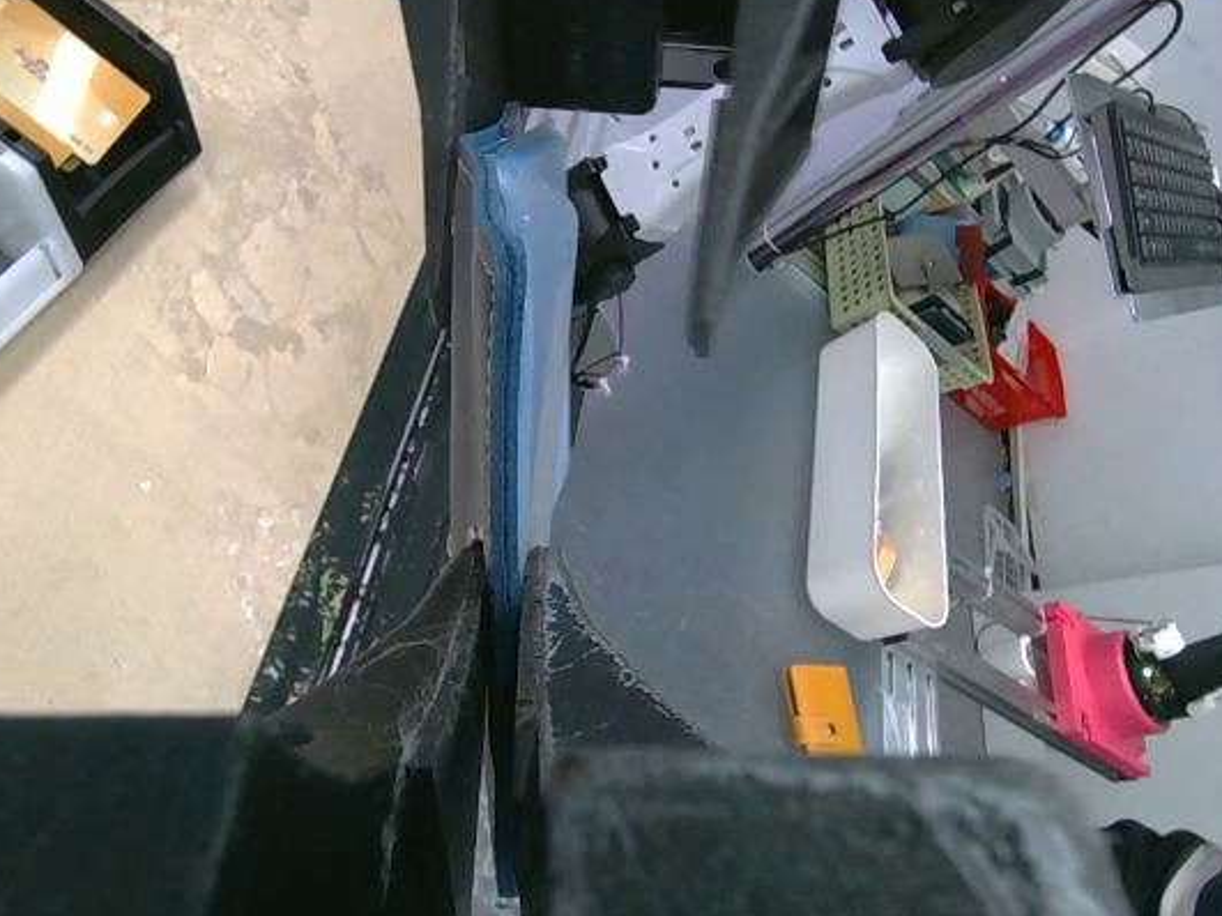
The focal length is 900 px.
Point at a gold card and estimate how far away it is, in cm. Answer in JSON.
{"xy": [24, 54], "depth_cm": 50.2}
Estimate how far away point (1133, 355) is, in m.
2.964
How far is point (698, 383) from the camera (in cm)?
82.9
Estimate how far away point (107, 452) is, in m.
0.487
